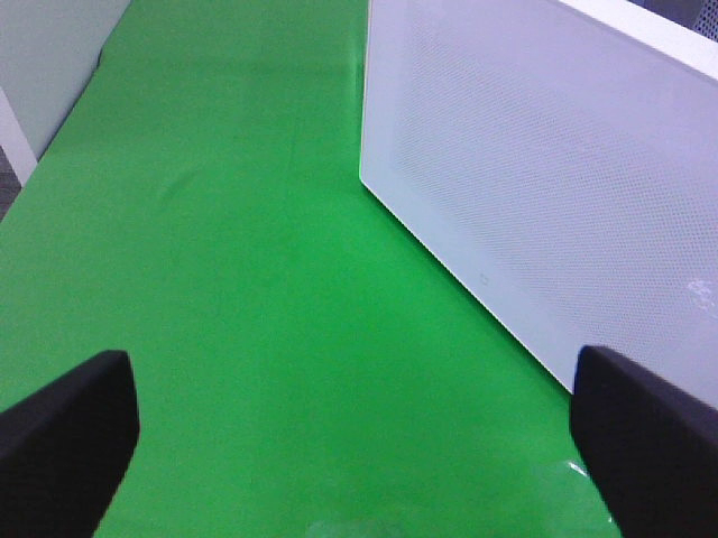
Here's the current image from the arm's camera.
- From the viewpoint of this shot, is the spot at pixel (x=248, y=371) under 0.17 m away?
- No.
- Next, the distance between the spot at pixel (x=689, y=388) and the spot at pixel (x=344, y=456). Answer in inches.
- Around 7.9 in.
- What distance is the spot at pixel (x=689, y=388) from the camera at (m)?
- Around 0.299 m.
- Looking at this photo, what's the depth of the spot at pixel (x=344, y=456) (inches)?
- Around 13.9 in.
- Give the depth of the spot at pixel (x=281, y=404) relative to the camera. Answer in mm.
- Around 376 mm.
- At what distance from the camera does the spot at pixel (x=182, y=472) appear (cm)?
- Around 34.5 cm.
